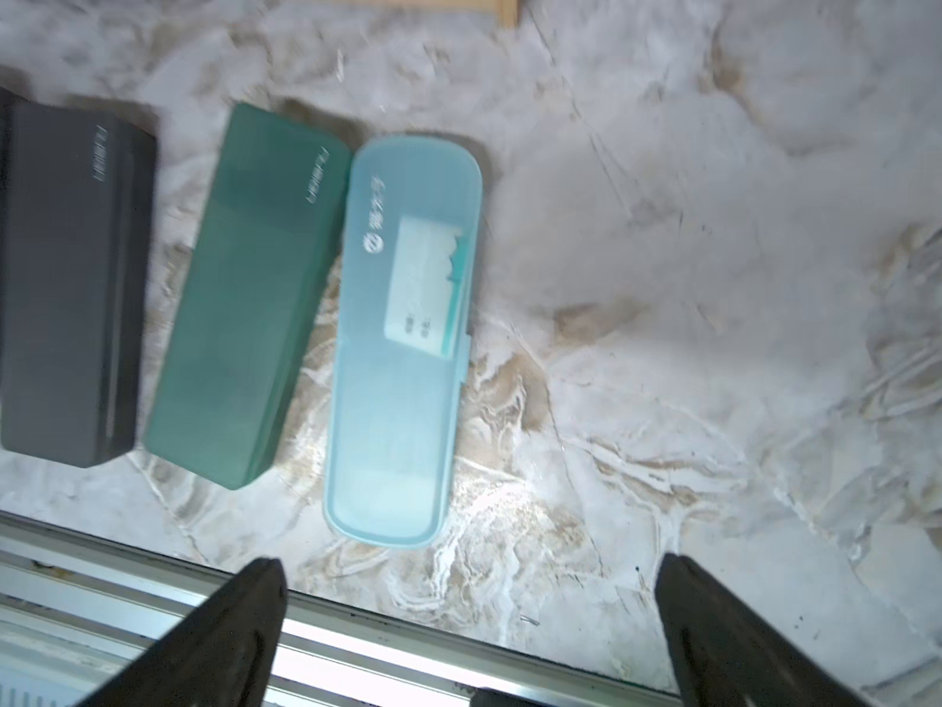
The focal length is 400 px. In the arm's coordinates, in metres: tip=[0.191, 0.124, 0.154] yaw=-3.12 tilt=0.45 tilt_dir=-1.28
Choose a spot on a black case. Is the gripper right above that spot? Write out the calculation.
Black case: pixel (83, 160)
Going straight down, the gripper lands at: (507, 434)
Offset right in the image ≈ -0.238 m
Offset up in the image ≈ 0.147 m
Image right, in the arm's axes = (cos(yaw), sin(yaw)) = (cos(-3.12), sin(-3.12)) = (-1.000, -0.022)
Image up, in the arm's axes = (-sin(yaw), cos(yaw)) = (0.022, -1.000)
Move = offset right × image right + offset up × image up = -0.238 × (-1.000, -0.022) + 0.147 × (0.022, -1.000) = (0.241, -0.142) m
Target = tip + move = (0.191, 0.124) + (0.241, -0.142) = (0.432, -0.018) m
Length of the move = √(0.241² + (-0.142)²) = 0.280 m
Lined up (within 0.02 m)? 0.280 ≥ 0.02, so no
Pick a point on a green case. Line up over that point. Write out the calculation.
Green case: pixel (264, 254)
Going straight down, the gripper lands at: (507, 434)
Offset right in the image ≈ -0.132 m
Offset up in the image ≈ 0.097 m
Image right, in the arm's axes = (cos(yaw), sin(yaw)) = (cos(-3.12), sin(-3.12)) = (-1.000, -0.022)
Image up, in the arm's axes = (-sin(yaw), cos(yaw)) = (0.022, -1.000)
Move = offset right × image right + offset up × image up = -0.132 × (-1.000, -0.022) + 0.097 × (0.022, -1.000) = (0.134, -0.094) m
Target = tip + move = (0.191, 0.124) + (0.134, -0.094) = (0.325, 0.030) m
Length of the move = √(0.134² + (-0.094)²) = 0.164 m
Already lined up (within 0.02 m)? 0.164 ≥ 0.02, so no
